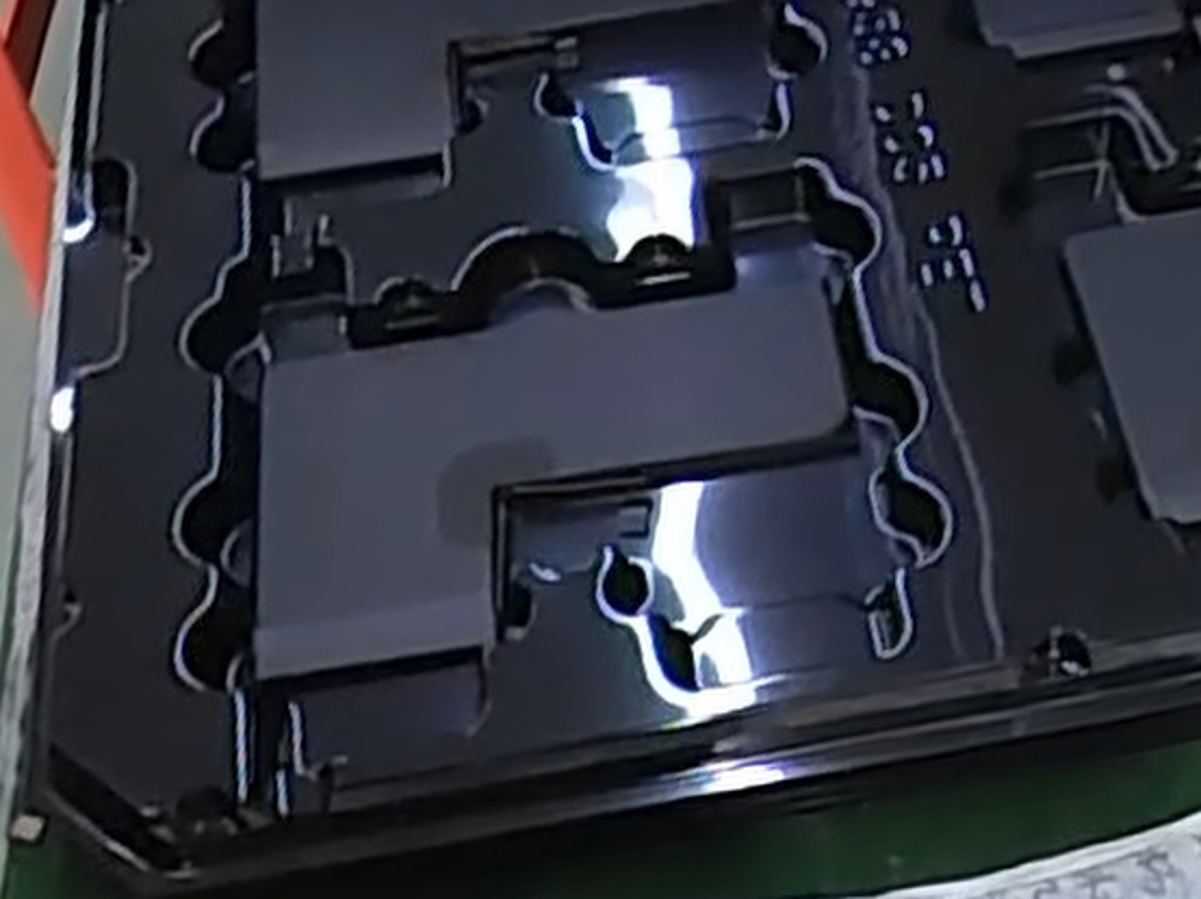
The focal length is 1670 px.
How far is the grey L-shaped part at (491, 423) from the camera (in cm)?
26.7
